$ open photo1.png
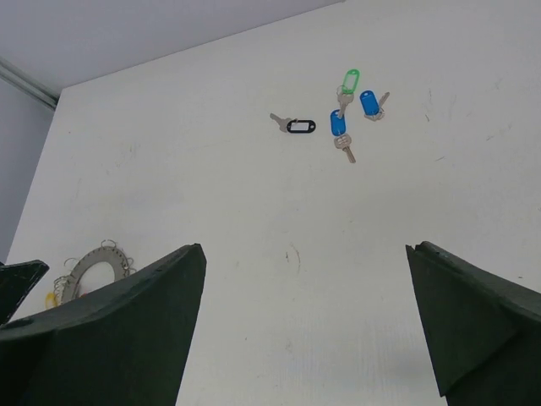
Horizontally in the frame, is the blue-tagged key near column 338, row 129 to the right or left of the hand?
right
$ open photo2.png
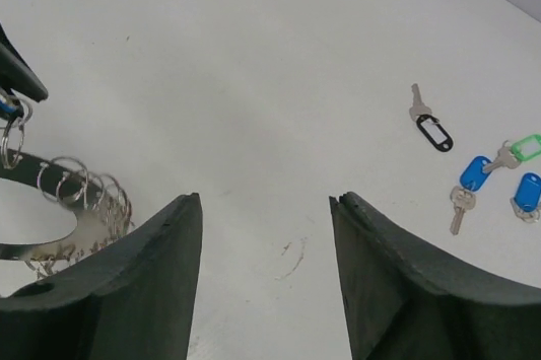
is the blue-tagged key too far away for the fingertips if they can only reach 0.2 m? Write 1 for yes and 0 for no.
1
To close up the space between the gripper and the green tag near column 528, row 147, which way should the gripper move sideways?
right
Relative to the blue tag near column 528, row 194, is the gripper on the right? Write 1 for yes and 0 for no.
0
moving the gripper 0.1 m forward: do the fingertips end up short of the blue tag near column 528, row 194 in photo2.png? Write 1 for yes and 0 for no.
1
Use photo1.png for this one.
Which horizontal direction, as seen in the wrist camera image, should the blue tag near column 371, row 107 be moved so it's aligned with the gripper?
left
